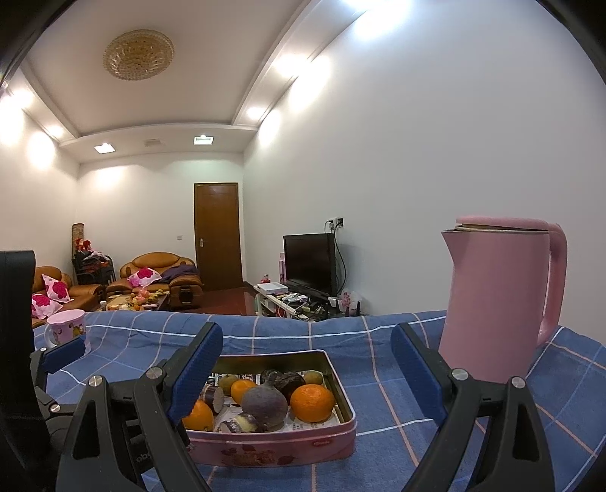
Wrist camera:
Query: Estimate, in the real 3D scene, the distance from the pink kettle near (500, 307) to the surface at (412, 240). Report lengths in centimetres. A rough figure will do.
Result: 108 cm.
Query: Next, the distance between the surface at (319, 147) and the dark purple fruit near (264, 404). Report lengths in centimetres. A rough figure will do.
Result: 203 cm.
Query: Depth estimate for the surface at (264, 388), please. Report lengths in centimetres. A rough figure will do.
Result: 21 cm.
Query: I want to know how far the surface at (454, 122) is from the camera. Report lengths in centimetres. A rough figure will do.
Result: 79 cm.
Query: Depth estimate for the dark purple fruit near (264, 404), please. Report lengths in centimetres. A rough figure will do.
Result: 19 cm.
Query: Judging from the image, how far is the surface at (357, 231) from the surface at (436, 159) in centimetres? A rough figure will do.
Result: 74 cm.
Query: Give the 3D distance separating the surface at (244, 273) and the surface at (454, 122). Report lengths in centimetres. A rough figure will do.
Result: 428 cm.
